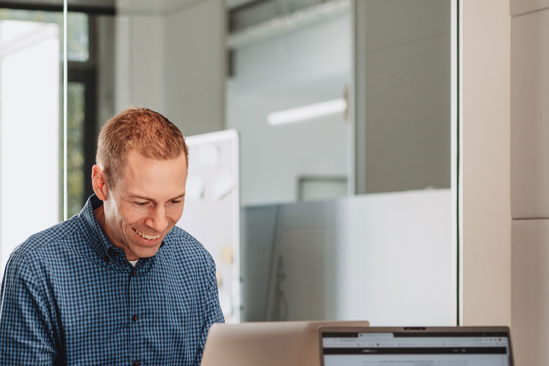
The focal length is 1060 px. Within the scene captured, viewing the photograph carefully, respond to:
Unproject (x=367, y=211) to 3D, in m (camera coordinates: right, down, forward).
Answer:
(0.35, 0.11, 4.09)

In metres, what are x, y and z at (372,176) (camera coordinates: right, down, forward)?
(0.57, -0.04, 6.28)

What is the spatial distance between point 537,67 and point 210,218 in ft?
5.43

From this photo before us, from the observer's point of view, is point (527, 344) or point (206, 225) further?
point (206, 225)

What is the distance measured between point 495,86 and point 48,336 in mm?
1696

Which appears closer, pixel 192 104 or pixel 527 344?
pixel 527 344

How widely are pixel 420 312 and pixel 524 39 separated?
0.99 m

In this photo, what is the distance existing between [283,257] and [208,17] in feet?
4.01

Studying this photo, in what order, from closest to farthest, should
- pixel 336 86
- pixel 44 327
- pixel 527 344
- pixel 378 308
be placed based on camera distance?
pixel 44 327, pixel 527 344, pixel 378 308, pixel 336 86

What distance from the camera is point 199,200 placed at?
4.49 m

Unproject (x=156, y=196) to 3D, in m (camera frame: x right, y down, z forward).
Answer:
(-0.25, 0.03, 2.21)

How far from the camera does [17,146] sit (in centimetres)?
317

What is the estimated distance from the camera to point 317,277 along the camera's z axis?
439 centimetres

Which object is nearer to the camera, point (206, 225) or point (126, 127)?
point (126, 127)

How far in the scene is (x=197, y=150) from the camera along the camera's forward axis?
4668 millimetres

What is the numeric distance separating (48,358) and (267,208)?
2.93m

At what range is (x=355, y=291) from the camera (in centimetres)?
412

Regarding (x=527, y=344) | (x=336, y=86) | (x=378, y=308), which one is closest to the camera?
(x=527, y=344)

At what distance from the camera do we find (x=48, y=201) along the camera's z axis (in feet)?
10.1

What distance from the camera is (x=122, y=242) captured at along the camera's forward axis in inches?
90.9

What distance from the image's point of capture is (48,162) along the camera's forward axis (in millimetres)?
3108

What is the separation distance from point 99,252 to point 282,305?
8.31ft

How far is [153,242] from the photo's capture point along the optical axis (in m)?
2.26
